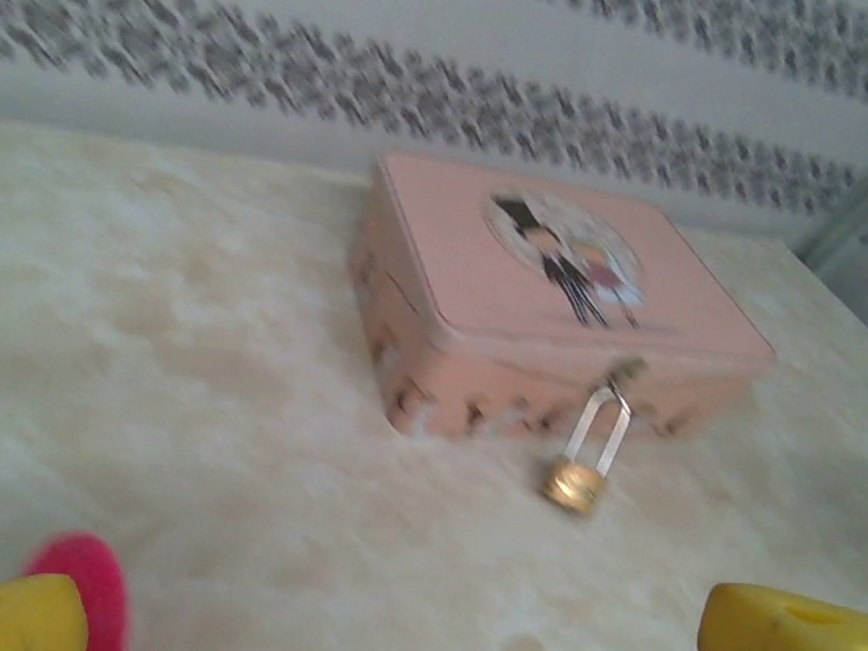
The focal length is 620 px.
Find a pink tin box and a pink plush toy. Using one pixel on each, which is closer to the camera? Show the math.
Pink tin box: pixel (508, 288), depth ≈ 34.7 cm
Pink plush toy: pixel (79, 556), depth ≈ 20.0 cm
Compare the depths: 20.0 < 34.7
Answer: pink plush toy
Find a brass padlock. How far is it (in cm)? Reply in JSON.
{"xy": [575, 482], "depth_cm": 36.0}
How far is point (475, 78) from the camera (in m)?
0.534
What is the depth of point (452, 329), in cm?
30.7
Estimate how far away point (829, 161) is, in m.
0.711
